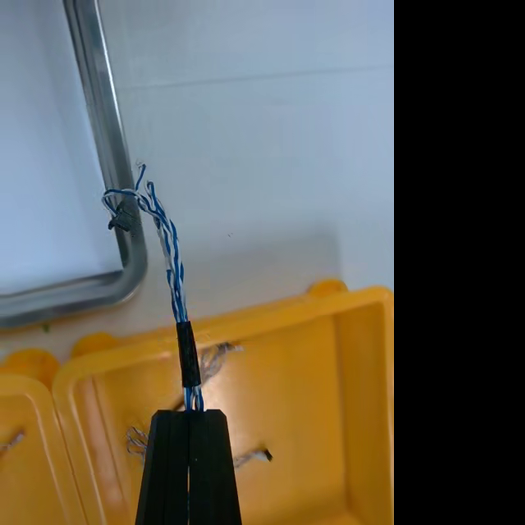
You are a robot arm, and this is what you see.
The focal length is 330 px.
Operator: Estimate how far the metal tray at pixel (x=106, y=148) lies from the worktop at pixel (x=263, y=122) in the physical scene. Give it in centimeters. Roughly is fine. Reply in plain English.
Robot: It comes to 15 cm.
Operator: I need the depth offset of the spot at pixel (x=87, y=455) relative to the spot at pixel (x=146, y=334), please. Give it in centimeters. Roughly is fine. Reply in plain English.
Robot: Estimated -6 cm.
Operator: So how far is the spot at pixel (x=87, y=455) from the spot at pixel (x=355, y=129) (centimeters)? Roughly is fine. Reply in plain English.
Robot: Somewhere around 39 cm.
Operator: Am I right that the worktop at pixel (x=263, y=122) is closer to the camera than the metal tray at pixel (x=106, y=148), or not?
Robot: No
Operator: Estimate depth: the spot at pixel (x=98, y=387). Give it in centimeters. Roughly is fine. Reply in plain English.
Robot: Around 31 cm.
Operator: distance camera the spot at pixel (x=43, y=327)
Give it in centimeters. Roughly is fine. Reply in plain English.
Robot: About 29 cm from the camera.
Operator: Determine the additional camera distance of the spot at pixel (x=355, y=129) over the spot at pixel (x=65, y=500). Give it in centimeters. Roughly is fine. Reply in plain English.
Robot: 8 cm more distance.
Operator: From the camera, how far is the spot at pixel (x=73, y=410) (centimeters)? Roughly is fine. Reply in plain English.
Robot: The spot at pixel (x=73, y=410) sits about 24 cm away.
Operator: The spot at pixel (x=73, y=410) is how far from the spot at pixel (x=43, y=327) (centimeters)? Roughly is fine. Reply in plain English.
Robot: Looks like 9 cm.
